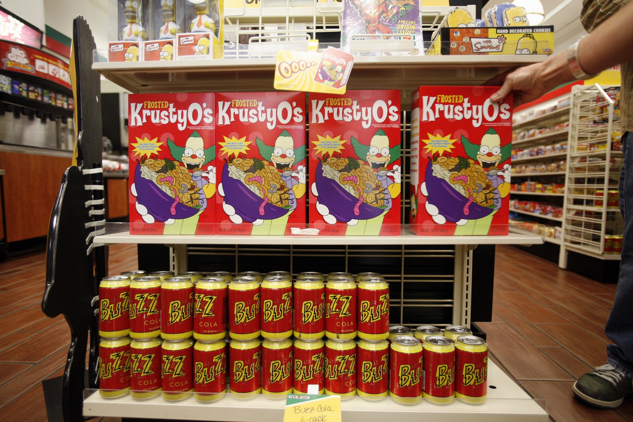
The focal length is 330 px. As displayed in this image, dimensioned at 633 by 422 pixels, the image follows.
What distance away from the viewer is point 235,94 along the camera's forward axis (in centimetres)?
106

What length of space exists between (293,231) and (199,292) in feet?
1.11

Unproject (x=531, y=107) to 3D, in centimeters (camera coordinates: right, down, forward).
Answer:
(370, -179, 572)

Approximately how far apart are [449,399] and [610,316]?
84 centimetres

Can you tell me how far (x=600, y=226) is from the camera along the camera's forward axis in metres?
3.33

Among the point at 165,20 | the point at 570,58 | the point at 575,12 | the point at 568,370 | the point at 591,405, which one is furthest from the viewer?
the point at 575,12

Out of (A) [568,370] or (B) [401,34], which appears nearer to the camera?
(B) [401,34]

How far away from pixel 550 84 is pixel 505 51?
17cm

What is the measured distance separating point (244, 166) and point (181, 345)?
1.91 feet

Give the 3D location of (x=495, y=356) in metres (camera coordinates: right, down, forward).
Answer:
(0.95, 0.77, 1.75)

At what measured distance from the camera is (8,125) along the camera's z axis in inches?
162

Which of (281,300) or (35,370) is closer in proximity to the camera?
(281,300)

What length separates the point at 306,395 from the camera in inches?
38.9

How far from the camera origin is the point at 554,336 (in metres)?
2.00

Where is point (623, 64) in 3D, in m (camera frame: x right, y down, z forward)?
(1.13, -0.54, 1.22)

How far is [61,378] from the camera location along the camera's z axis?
4.78ft

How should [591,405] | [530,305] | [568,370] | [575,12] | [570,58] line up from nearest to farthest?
[570,58], [591,405], [568,370], [530,305], [575,12]

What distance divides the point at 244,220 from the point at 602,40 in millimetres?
1108

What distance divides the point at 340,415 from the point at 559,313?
86.1 inches

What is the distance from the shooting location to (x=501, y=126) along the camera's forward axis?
104cm

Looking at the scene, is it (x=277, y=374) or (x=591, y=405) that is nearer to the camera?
(x=277, y=374)

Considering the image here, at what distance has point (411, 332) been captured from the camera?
1139 mm

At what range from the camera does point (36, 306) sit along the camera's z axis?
232cm
